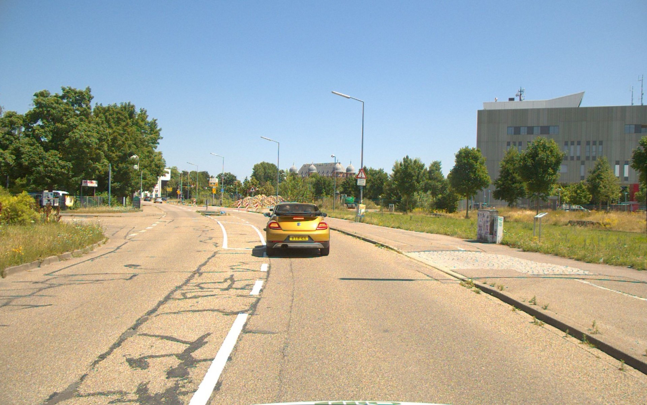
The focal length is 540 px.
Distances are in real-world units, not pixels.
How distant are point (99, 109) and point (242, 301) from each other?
165ft

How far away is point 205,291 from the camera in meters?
9.43

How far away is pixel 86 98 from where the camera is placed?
45.6 metres

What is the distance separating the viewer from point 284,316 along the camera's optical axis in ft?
24.3

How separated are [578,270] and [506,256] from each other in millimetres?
3236

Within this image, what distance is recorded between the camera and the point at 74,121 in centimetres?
4336

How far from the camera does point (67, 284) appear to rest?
34.0 feet

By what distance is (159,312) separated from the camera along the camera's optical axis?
7662 millimetres

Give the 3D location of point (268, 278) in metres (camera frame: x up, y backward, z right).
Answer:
(-1.53, -11.05, -1.23)

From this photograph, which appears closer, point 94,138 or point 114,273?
point 114,273

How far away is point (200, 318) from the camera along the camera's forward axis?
7240 millimetres

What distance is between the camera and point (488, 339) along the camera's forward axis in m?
6.11

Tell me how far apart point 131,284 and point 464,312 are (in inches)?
244

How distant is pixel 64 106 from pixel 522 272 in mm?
41028

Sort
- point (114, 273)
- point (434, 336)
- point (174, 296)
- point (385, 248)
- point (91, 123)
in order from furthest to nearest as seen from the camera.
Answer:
point (91, 123) → point (385, 248) → point (114, 273) → point (174, 296) → point (434, 336)

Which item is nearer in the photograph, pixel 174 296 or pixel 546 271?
pixel 174 296

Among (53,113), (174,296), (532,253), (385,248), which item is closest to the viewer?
(174,296)

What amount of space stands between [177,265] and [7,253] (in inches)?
144

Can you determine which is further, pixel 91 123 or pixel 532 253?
pixel 91 123

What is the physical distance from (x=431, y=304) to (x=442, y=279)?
8.99ft

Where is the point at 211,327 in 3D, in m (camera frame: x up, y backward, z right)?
(-1.53, -6.84, -1.48)

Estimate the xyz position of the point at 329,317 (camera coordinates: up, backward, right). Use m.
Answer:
(-1.52, -7.37, 0.01)

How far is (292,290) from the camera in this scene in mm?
9438
